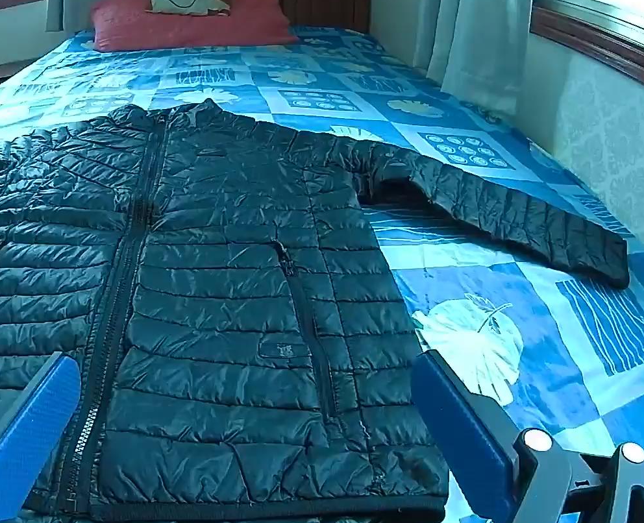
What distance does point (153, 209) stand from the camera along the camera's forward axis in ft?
1.38

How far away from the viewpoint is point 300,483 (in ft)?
0.72

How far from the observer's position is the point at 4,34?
1325mm

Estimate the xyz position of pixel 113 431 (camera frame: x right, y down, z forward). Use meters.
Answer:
(-0.131, 0.114, 0.220)

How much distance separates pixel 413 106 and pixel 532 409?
0.78 m

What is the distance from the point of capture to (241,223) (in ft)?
1.39

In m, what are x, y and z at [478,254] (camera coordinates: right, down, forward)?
(0.193, -0.007, 0.465)

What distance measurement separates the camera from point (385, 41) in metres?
1.59

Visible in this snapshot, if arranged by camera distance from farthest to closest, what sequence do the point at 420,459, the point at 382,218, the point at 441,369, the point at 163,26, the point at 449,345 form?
the point at 163,26, the point at 382,218, the point at 449,345, the point at 420,459, the point at 441,369

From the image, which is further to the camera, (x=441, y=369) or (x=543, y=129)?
(x=543, y=129)

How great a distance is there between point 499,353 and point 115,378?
331 mm

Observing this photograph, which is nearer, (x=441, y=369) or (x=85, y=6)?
(x=441, y=369)

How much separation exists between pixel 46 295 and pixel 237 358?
6.92 inches

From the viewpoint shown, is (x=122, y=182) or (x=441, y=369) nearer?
(x=441, y=369)

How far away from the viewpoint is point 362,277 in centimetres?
38.7

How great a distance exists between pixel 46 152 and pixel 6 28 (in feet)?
5.79

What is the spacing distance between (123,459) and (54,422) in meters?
0.16

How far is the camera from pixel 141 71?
0.96 m

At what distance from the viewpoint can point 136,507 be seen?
0.19 m

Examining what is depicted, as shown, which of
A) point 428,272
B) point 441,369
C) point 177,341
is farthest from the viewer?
point 428,272

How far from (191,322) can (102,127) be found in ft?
1.52

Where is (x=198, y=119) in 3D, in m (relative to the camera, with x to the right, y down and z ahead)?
(-0.205, -0.243, 0.630)

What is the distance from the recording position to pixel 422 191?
1.604ft
